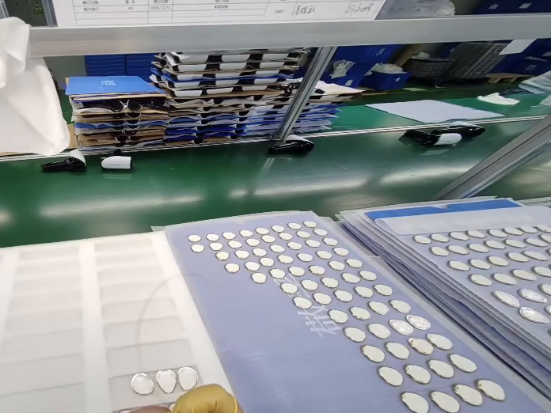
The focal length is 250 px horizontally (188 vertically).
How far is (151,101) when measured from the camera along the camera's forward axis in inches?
34.01

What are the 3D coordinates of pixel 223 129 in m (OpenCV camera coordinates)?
(-0.187, -0.449, 1.135)

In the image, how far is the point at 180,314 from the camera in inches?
15.73

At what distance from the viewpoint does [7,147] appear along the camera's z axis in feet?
0.558

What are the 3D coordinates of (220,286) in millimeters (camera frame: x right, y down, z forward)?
(-90, 201, 499)

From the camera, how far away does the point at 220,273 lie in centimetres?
52.3

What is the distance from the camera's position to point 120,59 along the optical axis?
273.9 centimetres

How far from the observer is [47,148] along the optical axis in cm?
19.2

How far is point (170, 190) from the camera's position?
1401 mm

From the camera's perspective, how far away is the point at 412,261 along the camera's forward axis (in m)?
0.729

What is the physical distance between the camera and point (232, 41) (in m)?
0.858

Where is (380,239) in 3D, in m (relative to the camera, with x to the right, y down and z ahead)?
(0.203, 0.092, 0.760)
